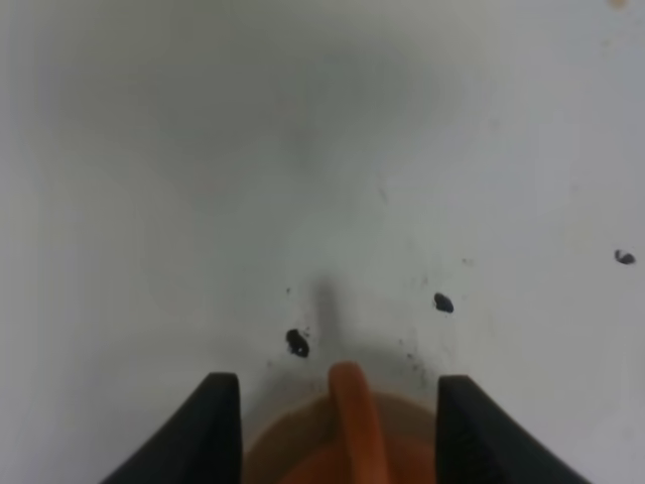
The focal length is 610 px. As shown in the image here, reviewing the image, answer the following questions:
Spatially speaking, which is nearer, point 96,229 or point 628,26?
point 96,229

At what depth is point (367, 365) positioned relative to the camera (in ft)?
0.803

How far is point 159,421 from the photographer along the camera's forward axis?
23.3 centimetres

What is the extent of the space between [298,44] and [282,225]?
72mm

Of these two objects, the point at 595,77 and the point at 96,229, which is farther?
the point at 595,77

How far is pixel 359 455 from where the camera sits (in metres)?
0.188

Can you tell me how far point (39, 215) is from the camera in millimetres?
228

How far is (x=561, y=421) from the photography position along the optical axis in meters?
0.258

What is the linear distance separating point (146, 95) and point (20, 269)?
0.080 metres

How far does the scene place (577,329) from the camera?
259mm

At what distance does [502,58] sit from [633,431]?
0.166 metres

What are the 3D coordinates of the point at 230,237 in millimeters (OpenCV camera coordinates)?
(-35, -1, 238)

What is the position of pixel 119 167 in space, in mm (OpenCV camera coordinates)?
(-76, -27, 233)

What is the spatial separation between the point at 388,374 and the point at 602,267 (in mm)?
102

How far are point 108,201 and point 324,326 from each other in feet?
0.313

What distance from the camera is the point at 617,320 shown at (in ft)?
0.857

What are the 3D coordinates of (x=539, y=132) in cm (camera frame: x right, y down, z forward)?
(9.1, -4.4, 25.7)

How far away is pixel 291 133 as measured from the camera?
242mm

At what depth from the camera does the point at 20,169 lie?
22.8 cm

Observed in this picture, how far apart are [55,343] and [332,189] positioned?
119 millimetres
